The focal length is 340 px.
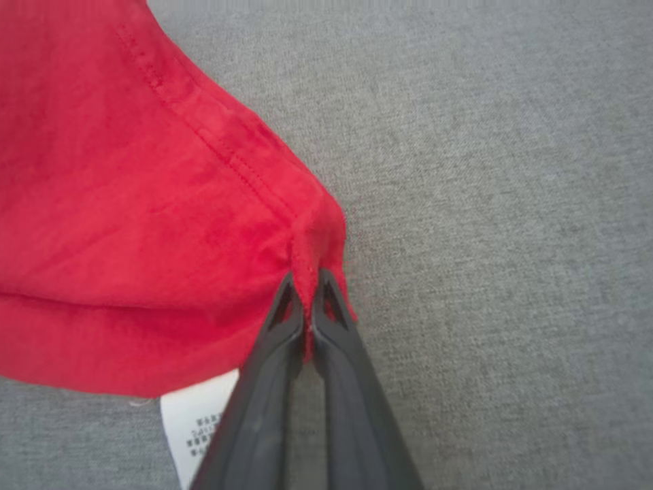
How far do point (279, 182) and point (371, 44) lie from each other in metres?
0.09

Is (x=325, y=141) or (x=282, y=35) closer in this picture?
(x=325, y=141)

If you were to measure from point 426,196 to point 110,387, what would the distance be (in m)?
0.12

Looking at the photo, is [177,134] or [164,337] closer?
[164,337]

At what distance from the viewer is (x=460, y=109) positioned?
0.12m

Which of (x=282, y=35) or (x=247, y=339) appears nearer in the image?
(x=247, y=339)

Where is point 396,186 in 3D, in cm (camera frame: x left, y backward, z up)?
(-2.3, -11.0, 1.9)

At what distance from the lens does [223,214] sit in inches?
4.57

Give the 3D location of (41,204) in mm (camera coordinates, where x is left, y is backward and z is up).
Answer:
(111, -125, 16)

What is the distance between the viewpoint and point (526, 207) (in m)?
0.10

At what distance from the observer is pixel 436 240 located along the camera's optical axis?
10.1 cm

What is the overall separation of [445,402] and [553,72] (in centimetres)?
12.4

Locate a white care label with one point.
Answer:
[202, 416]

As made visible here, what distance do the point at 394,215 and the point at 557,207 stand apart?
1.88 inches

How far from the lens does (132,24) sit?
139mm

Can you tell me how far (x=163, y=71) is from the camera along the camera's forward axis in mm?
143

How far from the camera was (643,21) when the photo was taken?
0.13m

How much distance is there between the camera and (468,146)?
0.11 m
